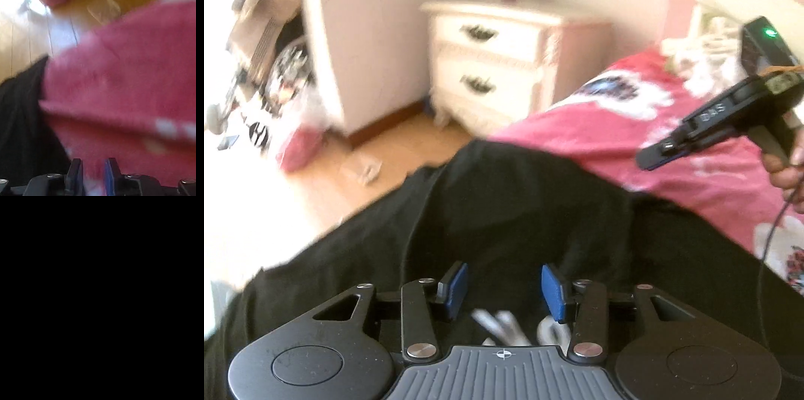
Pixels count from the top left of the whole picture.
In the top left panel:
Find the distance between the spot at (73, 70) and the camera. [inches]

About 9.7 inches.

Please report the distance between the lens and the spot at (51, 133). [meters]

0.222 meters from the camera.

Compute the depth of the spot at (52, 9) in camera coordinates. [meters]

Roughly 1.288 meters.

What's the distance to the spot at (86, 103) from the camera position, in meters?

Roughly 0.216 meters from the viewpoint.

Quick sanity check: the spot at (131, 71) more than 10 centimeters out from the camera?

Yes

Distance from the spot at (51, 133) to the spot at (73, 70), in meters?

Approximately 0.066 meters.

